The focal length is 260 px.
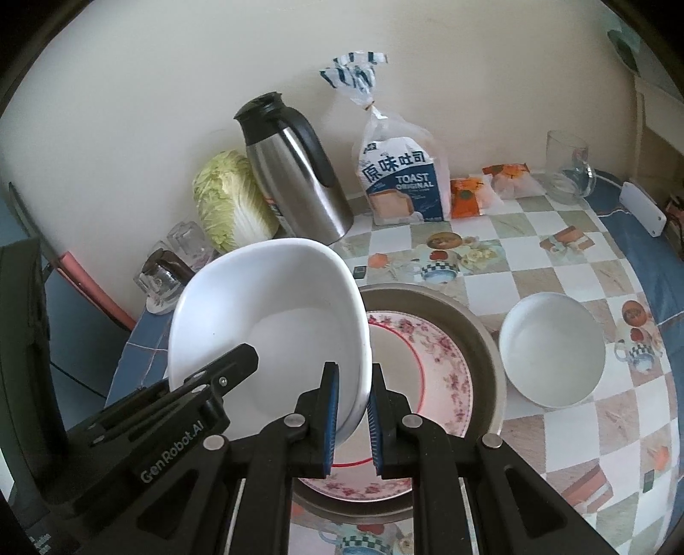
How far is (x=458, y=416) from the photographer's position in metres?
0.181

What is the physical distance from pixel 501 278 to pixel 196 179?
523 mm

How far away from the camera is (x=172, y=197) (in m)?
0.570

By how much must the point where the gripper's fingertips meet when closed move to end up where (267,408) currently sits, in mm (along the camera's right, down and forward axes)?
(-52, 34, 26)

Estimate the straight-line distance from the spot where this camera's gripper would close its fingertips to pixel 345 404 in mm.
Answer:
17

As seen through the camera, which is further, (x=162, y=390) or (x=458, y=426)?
(x=458, y=426)

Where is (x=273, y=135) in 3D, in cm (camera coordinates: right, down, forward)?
(-10.6, -24.2, 31.7)

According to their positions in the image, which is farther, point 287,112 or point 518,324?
point 287,112

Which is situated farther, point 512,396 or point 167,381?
point 512,396

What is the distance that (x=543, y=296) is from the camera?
20.5 centimetres

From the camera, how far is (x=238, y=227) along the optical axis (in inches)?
17.13

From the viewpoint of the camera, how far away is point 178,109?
0.377 m

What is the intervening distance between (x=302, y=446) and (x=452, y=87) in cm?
53.1

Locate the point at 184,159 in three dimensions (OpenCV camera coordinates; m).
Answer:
(-0.396, -0.346, 0.480)

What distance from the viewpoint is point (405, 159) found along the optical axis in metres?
0.320

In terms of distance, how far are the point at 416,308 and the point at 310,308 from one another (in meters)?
0.137

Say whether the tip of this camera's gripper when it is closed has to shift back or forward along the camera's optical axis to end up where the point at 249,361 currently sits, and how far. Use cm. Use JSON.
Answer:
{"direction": "forward", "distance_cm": 1.9}

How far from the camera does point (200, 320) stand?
14.2cm

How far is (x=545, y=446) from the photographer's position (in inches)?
6.56

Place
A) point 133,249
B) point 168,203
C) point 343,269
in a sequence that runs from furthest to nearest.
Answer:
point 133,249 → point 168,203 → point 343,269

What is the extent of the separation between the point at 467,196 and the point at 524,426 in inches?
13.12

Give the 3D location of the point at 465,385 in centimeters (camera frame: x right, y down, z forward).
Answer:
(9.7, 6.9, 19.0)

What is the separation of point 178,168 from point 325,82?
41.8 cm

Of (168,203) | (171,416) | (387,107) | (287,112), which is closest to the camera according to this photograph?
(171,416)

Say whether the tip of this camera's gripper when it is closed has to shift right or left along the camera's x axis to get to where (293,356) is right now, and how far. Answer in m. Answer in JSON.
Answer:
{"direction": "left", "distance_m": 0.036}

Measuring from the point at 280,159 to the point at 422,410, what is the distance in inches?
14.81

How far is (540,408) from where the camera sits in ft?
0.626
